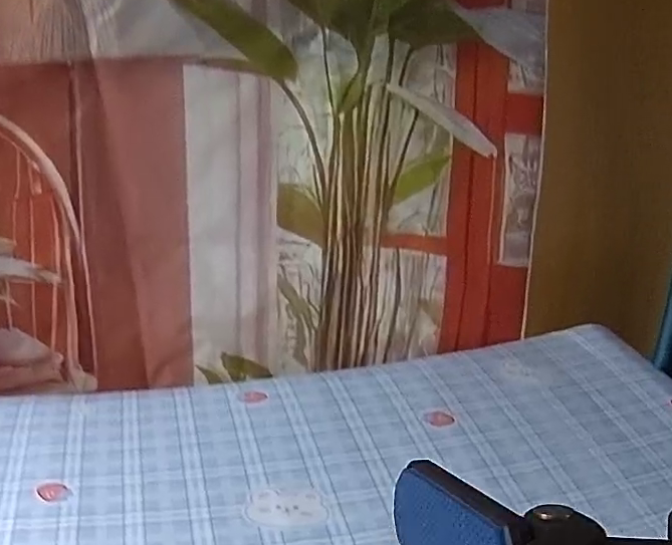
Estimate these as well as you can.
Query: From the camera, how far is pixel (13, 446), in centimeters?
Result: 63.6 centimeters.
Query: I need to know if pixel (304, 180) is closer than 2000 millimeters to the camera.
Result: Yep.
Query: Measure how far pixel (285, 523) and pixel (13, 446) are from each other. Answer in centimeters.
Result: 26.8 centimeters.
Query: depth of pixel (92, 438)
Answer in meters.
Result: 0.658 meters.
